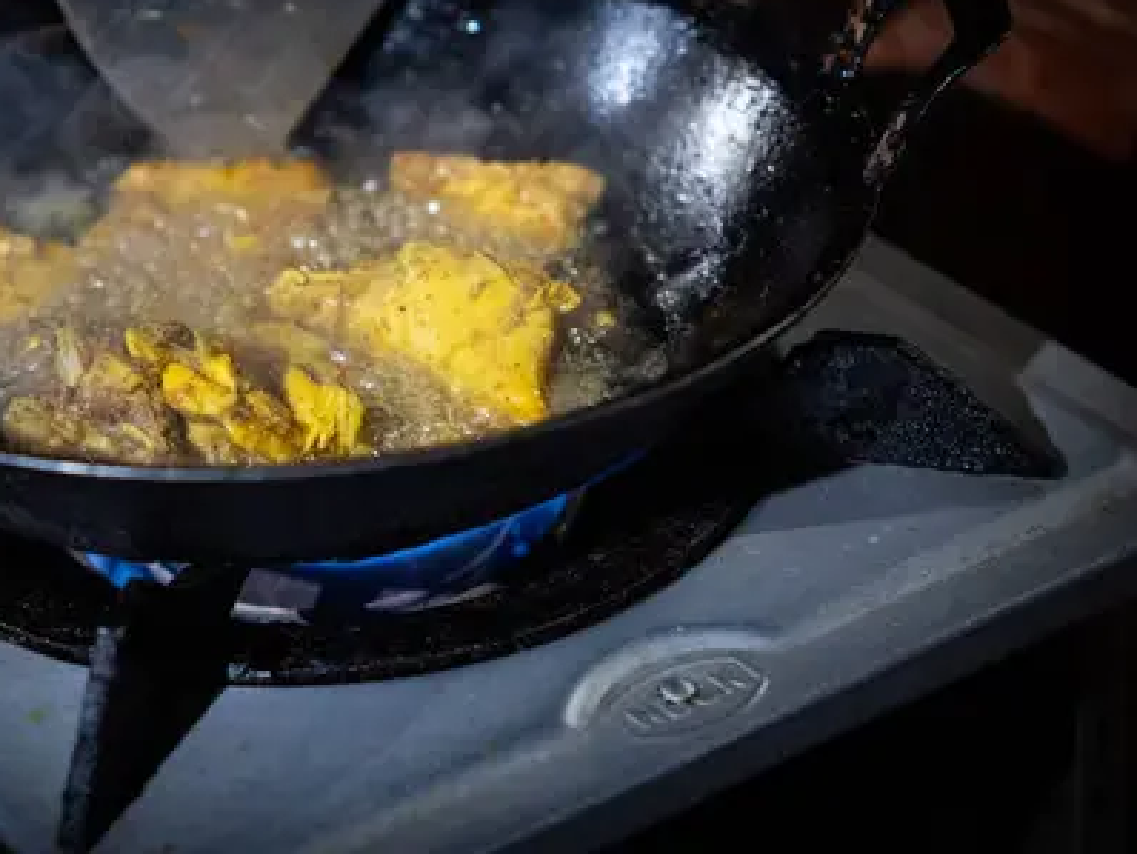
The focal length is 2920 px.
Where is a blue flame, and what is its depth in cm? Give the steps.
Pixel: (415, 561)
Edges: (101, 572), (632, 464)
Apparent size = √((632 − 101)² + (572 − 464)²) = 542 px
True size ≈ 13.9 cm
Distance = focal length × true size ÷ apparent size = 2920 × 13.9 ÷ 542 = 74.9 cm
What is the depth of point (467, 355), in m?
0.751
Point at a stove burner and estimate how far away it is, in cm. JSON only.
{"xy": [341, 626], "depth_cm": 72.4}
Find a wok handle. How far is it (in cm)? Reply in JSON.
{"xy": [958, 55], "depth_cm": 70.3}
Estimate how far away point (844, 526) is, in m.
0.752
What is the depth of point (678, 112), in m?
0.830
